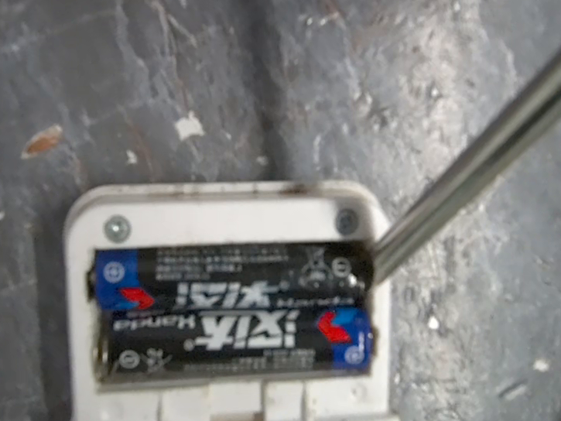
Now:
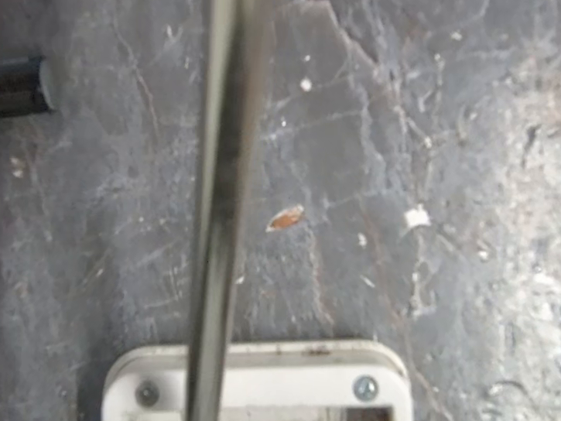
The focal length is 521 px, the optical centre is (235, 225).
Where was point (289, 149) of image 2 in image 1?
[36, 61]
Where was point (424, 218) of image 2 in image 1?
[196, 127]
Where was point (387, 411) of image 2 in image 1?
moved
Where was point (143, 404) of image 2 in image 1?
moved
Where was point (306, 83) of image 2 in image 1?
out of view
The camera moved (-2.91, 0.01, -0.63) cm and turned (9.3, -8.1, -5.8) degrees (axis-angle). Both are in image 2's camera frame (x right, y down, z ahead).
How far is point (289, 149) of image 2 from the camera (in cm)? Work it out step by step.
Same point in image 1: (36, 61)
Lens distortion: small, but non-square pixels can throw off triangulation
Depth ≈ 10.1 cm
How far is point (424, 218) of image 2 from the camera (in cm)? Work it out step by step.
Same point in image 1: (196, 127)
Lens distortion: small, but non-square pixels can throw off triangulation
Depth ≈ 10.0 cm
